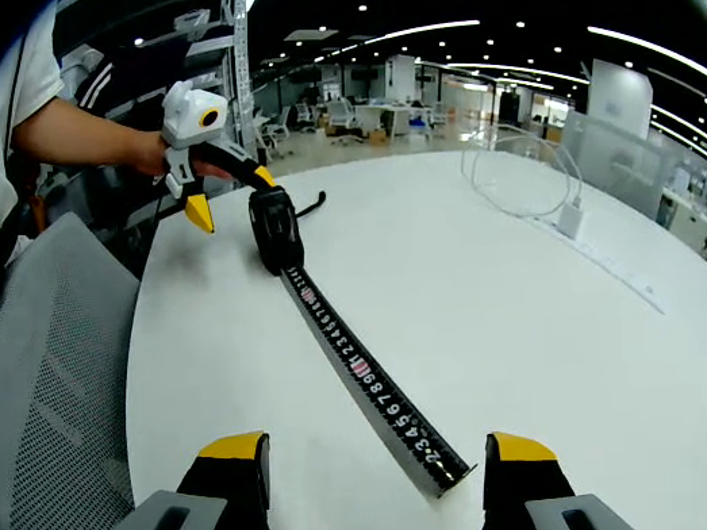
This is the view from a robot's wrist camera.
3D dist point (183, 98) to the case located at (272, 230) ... 20.7 cm
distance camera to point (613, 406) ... 13.6 cm
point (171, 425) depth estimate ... 15.7 cm
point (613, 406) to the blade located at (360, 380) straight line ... 21.0 cm
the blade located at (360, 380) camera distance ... 18.2 cm
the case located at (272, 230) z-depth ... 28.5 cm
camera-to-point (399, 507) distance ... 11.5 cm
